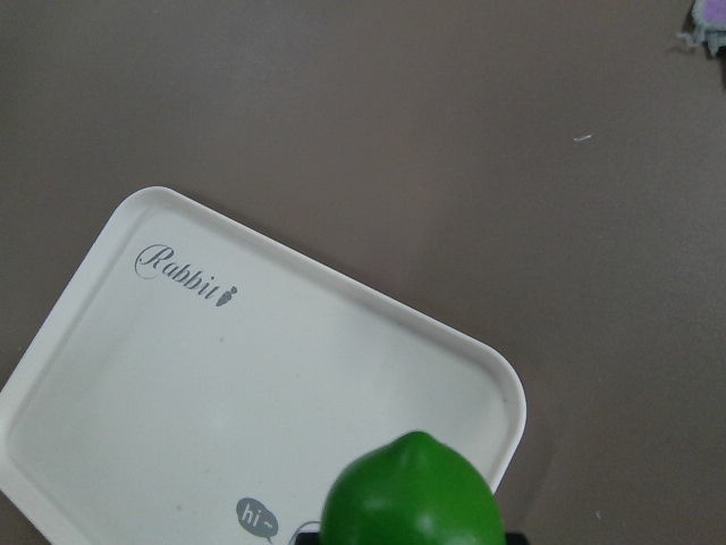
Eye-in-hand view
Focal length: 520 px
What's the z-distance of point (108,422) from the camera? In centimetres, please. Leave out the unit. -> 33.5
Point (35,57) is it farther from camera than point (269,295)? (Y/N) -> Y
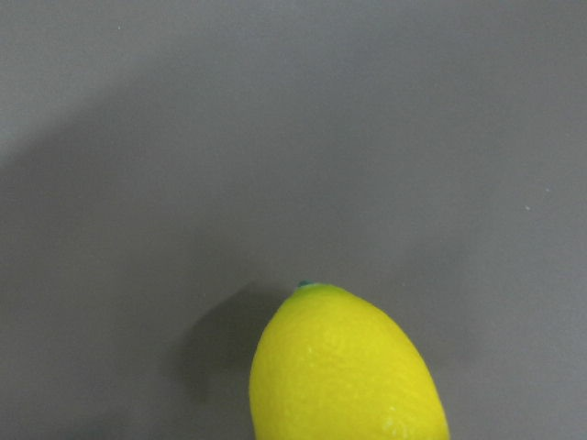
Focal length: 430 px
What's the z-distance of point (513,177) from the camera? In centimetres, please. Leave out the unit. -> 20.7
